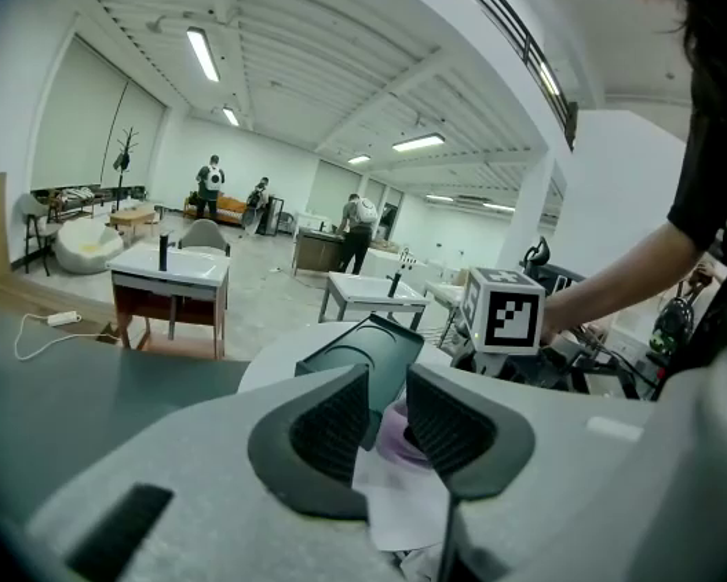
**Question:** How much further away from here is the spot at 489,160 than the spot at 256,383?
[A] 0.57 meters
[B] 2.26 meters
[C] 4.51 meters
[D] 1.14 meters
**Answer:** [B] 2.26 meters

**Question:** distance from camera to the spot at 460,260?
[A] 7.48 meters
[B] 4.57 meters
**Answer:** [B] 4.57 meters

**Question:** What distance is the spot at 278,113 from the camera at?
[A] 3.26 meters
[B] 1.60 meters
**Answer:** [A] 3.26 meters

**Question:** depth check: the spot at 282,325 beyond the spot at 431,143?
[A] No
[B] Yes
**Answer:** [A] No

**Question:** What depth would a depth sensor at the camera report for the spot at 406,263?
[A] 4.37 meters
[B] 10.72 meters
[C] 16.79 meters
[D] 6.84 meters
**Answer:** [A] 4.37 meters

